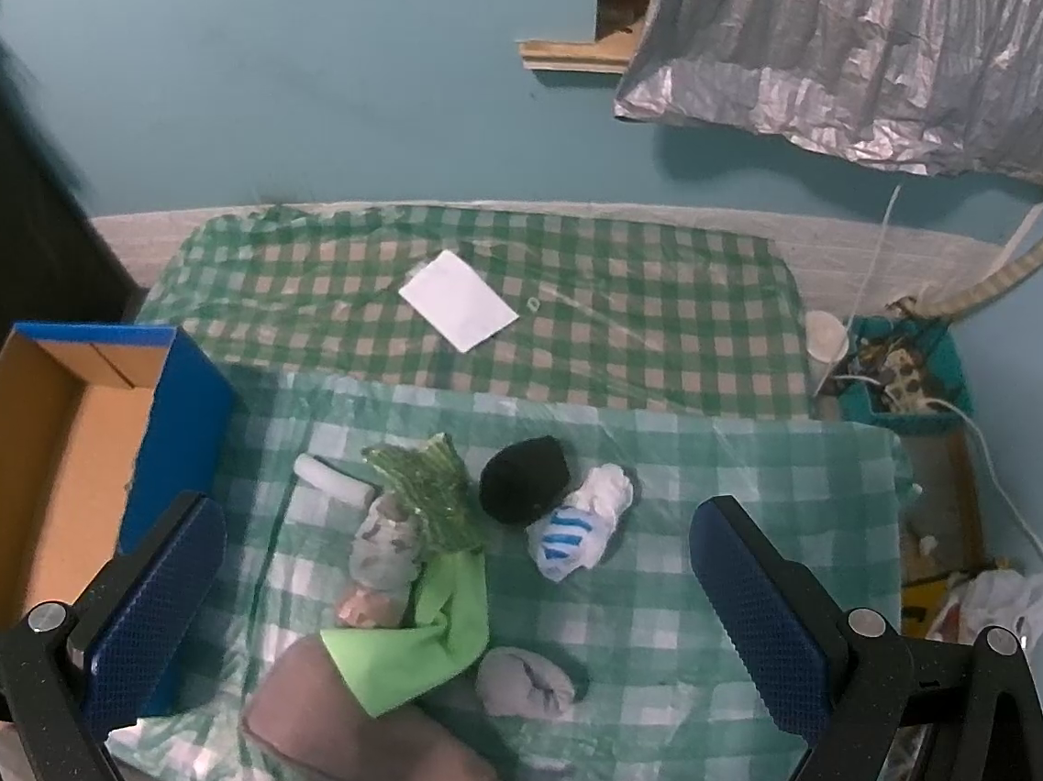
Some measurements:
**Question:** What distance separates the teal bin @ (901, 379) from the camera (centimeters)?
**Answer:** 103.3 cm

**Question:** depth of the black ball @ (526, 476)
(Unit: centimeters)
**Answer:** 38.2 cm

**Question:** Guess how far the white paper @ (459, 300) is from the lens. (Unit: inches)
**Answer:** 36.6 in

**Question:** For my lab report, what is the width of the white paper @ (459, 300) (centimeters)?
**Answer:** 12.0 cm

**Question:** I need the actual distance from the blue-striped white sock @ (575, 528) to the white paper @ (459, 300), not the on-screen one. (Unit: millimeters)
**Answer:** 606 mm

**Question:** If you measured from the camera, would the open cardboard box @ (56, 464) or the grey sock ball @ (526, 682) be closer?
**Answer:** The grey sock ball

